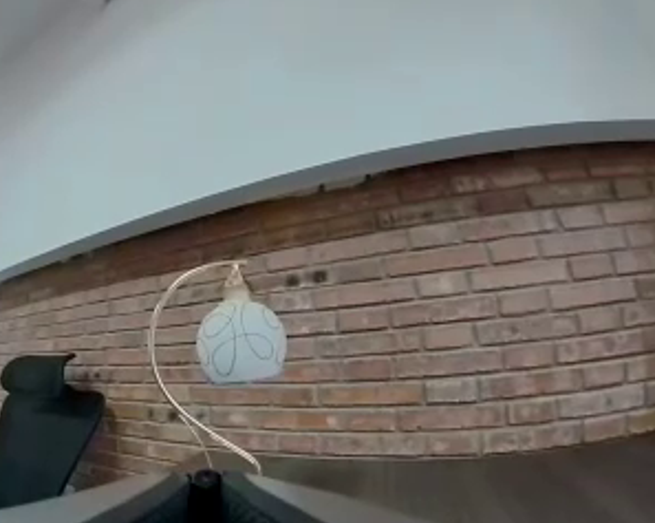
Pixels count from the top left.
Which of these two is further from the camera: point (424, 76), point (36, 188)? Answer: Point (36, 188)
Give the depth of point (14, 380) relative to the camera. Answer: 29.0 inches
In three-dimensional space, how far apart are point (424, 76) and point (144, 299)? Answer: 39.1 inches
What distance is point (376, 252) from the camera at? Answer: 33.2 inches
